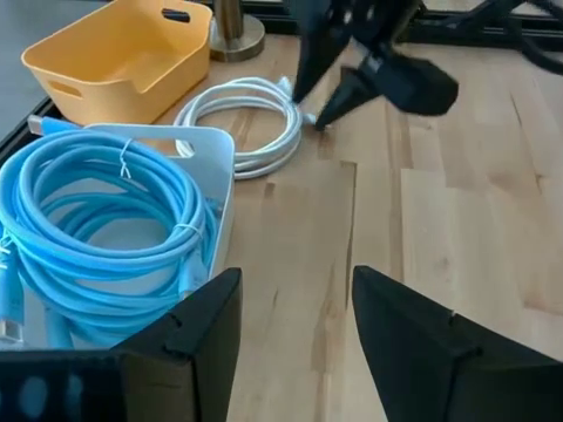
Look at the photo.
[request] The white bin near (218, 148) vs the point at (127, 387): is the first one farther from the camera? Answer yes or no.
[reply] Yes.
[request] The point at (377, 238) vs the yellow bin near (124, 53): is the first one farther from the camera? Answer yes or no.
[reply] No.
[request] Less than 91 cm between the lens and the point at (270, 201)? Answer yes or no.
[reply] Yes.
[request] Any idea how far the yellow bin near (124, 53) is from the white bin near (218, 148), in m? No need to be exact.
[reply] ~0.31 m.
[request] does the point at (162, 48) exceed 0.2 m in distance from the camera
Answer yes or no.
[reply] Yes.
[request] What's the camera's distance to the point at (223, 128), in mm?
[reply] ~447 mm.
